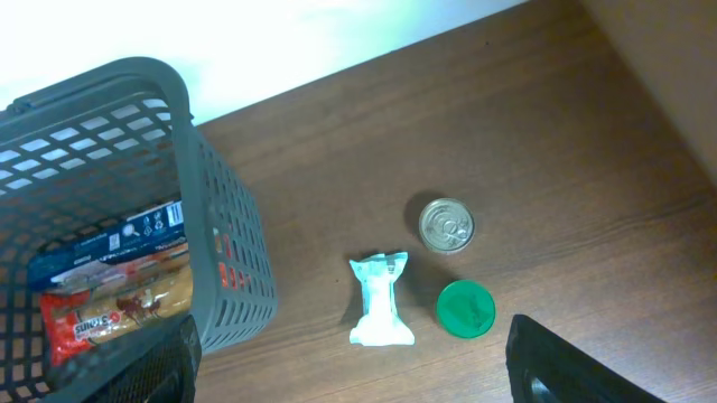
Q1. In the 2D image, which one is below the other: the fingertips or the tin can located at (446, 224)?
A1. The fingertips appear below the tin can located at (446, 224) in the 2D image.

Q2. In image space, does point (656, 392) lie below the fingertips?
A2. Yes.

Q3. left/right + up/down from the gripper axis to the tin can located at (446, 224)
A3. You'd move 12.2 cm right and 16.5 cm down.

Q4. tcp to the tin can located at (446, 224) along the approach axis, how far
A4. I'd say 36.9 cm.

